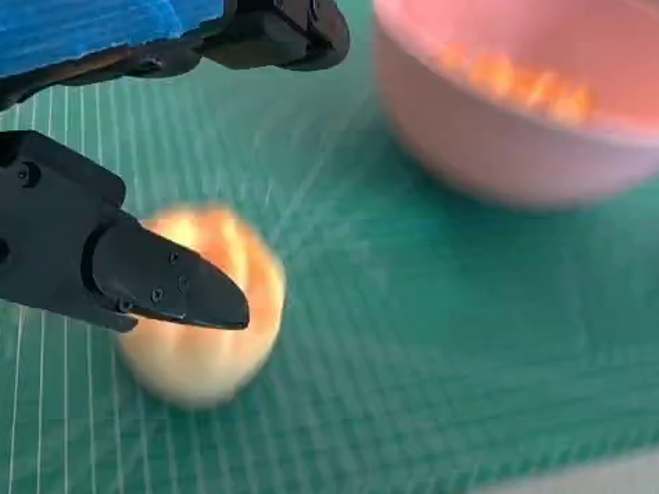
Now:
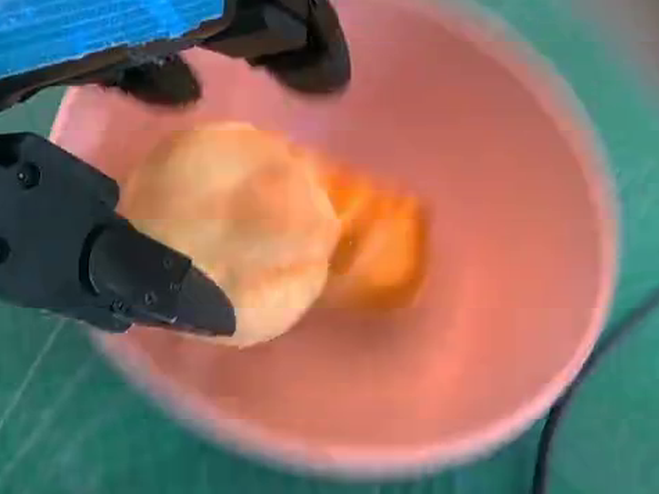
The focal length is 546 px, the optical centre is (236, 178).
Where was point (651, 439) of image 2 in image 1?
out of view
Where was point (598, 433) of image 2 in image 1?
out of view
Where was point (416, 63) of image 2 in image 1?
[574, 11]
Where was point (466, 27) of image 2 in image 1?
out of view
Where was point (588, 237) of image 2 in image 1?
out of view
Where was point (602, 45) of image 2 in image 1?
out of view
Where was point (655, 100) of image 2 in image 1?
out of view
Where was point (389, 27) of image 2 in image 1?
out of view
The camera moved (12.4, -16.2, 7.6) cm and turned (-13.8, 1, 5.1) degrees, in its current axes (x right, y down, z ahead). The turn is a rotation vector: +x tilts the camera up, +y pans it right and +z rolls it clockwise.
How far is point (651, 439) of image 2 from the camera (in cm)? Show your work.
In image 1: out of view, so can't triangulate
Depth: about 24.6 cm
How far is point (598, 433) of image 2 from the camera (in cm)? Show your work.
In image 1: out of view, so can't triangulate
Depth: about 24.5 cm
